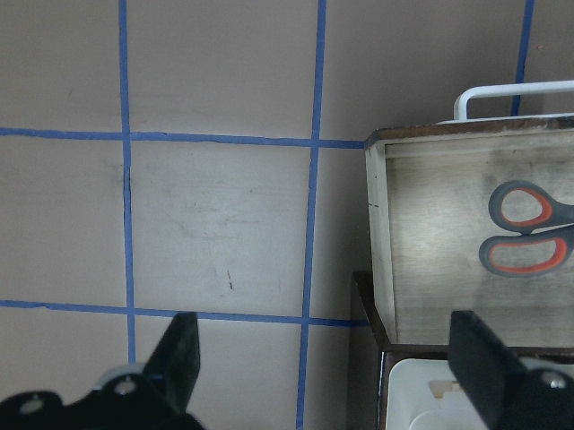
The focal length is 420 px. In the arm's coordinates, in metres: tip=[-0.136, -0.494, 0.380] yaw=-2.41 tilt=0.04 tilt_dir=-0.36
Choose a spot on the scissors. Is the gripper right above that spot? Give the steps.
Scissors: pixel (557, 214)
Where the gripper would land: (316, 194)
Gap right in the picture: about 0.238 m
Gap up in the picture: about -0.008 m
Picture right, in the arm's axes = (cos(yaw), sin(yaw)) = (cos(-2.41), sin(-2.41)) = (-0.744, -0.668)
Picture up, in the arm's axes = (-sin(yaw), cos(yaw)) = (0.668, -0.744)
Move = gap right * picture right + gap up * picture up = 0.238 * (-0.744, -0.668) + (-0.008) * (0.668, -0.744) = (-0.182, -0.153) m
New position = tip + move = (-0.136, -0.494) + (-0.182, -0.153) = (-0.318, -0.647) m
Distance to move = sqrt((-0.182)^2 + (-0.153)^2) = 0.238 m
Lined up (within 0.02 m)? 0.238 >= 0.02, so no
